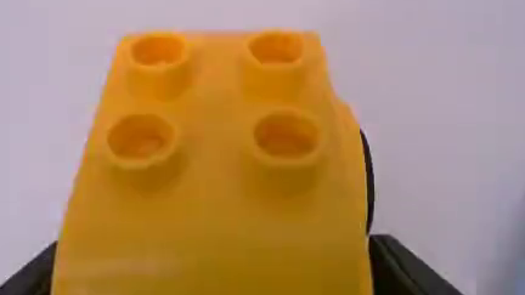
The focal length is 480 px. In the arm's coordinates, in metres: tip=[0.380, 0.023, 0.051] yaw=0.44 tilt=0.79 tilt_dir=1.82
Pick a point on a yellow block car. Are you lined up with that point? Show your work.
Yellow block car: pixel (213, 208)
Where the gripper would land, going straight down: (228, 265)
Offset right in the image ≈ -0.008 m
Offset up in the image ≈ 0.008 m
Image right, in the arm's axes = (cos(yaw), sin(yaw)) = (cos(0.44), sin(0.44)) = (0.905, 0.426)
Image up, in the arm's axes = (-sin(yaw), cos(yaw)) = (-0.426, 0.905)
Move = offset right × image right + offset up × image up = -0.008 × (0.905, 0.426) + 0.008 × (-0.426, 0.905) = (-0.011, 0.004) m
Goal = tip + move = (0.380, 0.023) + (-0.011, 0.004) = (0.369, 0.027) m
Distance to move = √((-0.011)² + 0.004²) = 0.012 m
Lined up (within 0.02 m)? 0.012 < 0.02, so yes
